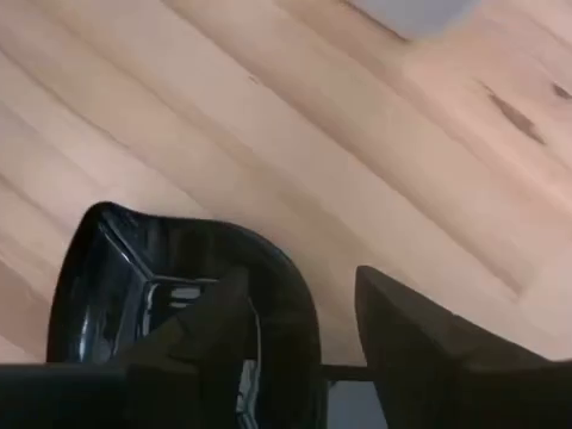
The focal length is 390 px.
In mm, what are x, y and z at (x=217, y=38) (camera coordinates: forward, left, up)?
(151, 27, 69)

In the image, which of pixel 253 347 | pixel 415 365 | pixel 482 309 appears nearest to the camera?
pixel 415 365

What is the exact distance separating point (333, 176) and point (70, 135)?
10.3cm

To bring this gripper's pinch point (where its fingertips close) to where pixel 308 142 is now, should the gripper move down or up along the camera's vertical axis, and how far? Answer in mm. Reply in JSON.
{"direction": "up", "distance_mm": 47}

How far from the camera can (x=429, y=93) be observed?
0.494 feet

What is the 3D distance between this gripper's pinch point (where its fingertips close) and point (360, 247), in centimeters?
4.2

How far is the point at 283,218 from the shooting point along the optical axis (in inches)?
5.73

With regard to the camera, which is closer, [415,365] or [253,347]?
[415,365]

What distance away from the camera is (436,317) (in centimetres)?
7.6

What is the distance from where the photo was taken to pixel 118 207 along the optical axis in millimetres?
135

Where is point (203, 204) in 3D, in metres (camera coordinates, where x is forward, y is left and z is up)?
(0.146, 0.032, 0.004)

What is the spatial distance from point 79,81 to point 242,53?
66 mm

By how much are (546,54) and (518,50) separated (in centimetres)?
1.0

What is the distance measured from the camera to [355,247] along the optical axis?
0.145 m

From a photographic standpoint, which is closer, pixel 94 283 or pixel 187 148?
pixel 94 283

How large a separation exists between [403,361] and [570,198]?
114 millimetres

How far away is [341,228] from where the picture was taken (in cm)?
14.6

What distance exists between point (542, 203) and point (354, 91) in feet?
0.269

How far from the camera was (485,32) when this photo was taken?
0.502 ft

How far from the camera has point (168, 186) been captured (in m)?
0.146

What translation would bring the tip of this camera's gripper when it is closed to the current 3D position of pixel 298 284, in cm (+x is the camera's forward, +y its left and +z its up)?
(2.4, 0.1, -0.5)

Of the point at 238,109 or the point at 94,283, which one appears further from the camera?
the point at 238,109

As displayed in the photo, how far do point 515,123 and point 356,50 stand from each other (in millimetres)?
66

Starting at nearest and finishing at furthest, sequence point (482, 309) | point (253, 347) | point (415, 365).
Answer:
point (415, 365) → point (253, 347) → point (482, 309)

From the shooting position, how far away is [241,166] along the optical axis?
0.147 meters

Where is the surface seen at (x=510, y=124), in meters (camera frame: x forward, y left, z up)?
(0.150, -0.085, 0.034)

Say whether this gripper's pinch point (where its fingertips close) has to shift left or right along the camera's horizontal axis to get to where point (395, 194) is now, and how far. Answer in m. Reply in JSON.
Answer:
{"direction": "right", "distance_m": 0.035}
